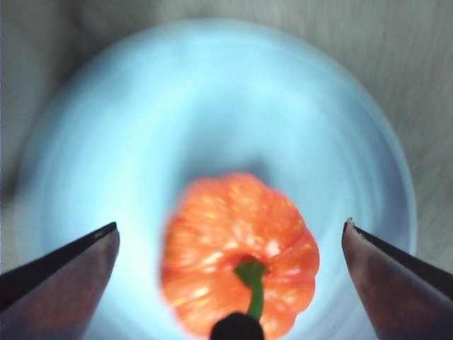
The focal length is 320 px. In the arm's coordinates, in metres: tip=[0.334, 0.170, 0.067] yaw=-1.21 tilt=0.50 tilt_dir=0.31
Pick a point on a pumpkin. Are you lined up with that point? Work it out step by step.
Pumpkin: at (237, 248)
Going straight down, the gripper lands at: (231, 230)
Error right in the image ≈ 0.003 m
Error up in the image ≈ -0.007 m
Image right, in the arm's axes = (cos(yaw), sin(yaw)) = (cos(-1.21), sin(-1.21)) = (0.353, -0.936)
Image up, in the arm's axes = (-sin(yaw), cos(yaw)) = (0.936, 0.353)
Move = error right × image right + error up × image up = 0.003 × (0.353, -0.936) + (-0.007) × (0.936, 0.353) = (-0.005, -0.005) m
New position = tip + move = (0.334, 0.170) + (-0.005, -0.005) = (0.329, 0.165) m
Length of the move = √((-0.005)² + (-0.005)²) = 0.007 m
Lined up (within 0.02 m)? 0.007 < 0.02, so yes
